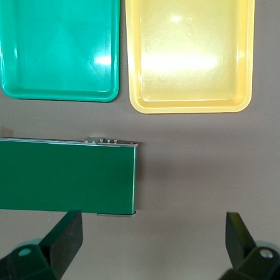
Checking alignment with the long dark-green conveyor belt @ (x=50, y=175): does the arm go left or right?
left

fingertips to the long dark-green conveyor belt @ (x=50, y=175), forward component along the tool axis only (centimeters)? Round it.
34

